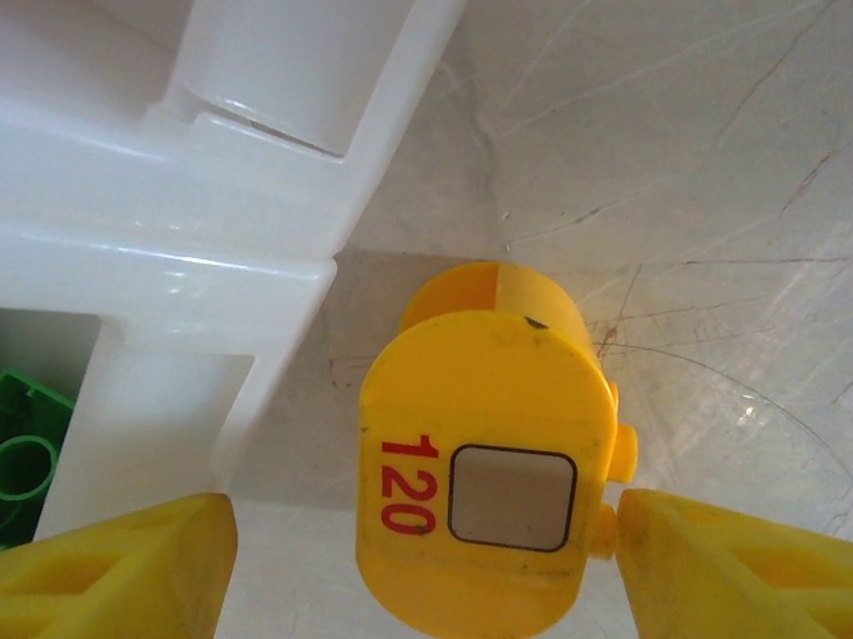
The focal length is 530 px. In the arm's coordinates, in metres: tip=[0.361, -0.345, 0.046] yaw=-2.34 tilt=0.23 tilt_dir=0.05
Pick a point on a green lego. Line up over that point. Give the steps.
Green lego: pixel (24, 446)
Spot straight below the gripper: (423, 519)
Gap right in the picture ≈ -0.088 m
Gap up in the picture ≈ 0.002 m
Picture right, in the arm's axes = (cos(yaw), sin(yaw)) = (cos(-2.34), sin(-2.34)) = (-0.696, -0.718)
Picture up, in the arm's axes = (-sin(yaw), cos(yaw)) = (0.718, -0.696)
Move = gap right * picture right + gap up * picture up = -0.088 * (-0.696, -0.718) + 0.002 * (0.718, -0.696) = (0.063, 0.062) m
Target = tip + move = (0.361, -0.345) + (0.063, 0.062) = (0.424, -0.283) m
Distance to move = sqrt(0.063^2 + 0.062^2) = 0.088 m
Lined up to begin with (within 0.02 m)? 0.088 >= 0.02, so no
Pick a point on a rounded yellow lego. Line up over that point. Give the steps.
Rounded yellow lego: pixel (487, 479)
Spot straight below the gripper: (423, 519)
Gap right in the picture ≈ 0.012 m
Gap up in the picture ≈ 0.014 m
Picture right, in the arm's axes = (cos(yaw), sin(yaw)) = (cos(-2.34), sin(-2.34)) = (-0.696, -0.718)
Picture up, in the arm's axes = (-sin(yaw), cos(yaw)) = (0.718, -0.696)
Move = gap right * picture right + gap up * picture up = 0.012 * (-0.696, -0.718) + 0.014 * (0.718, -0.696) = (0.002, -0.018) m
Target = tip + move = (0.361, -0.345) + (0.002, -0.018) = (0.363, -0.363) m
Distance to move = sqrt(0.002^2 + (-0.018)^2) = 0.018 m
Lined up to begin with (within 0.02 m)? 0.018 < 0.02, so yes
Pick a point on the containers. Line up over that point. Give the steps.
Containers: pixel (227, 200)
Spot straight below the gripper: (423, 519)
Gap right in the picture ≈ -0.017 m
Gap up in the picture ≈ 0.056 m
Picture right, in the arm's axes = (cos(yaw), sin(yaw)) = (cos(-2.34), sin(-2.34)) = (-0.696, -0.718)
Picture up, in the arm's axes = (-sin(yaw), cos(yaw)) = (0.718, -0.696)
Move = gap right * picture right + gap up * picture up = -0.017 * (-0.696, -0.718) + 0.056 * (0.718, -0.696) = (0.052, -0.027) m
Target = tip + move = (0.361, -0.345) + (0.052, -0.027) = (0.413, -0.372) m
Distance to move = sqrt(0.052^2 + (-0.027)^2) = 0.059 m
Lined up to begin with (within 0.02 m)? 0.059 >= 0.02, so no
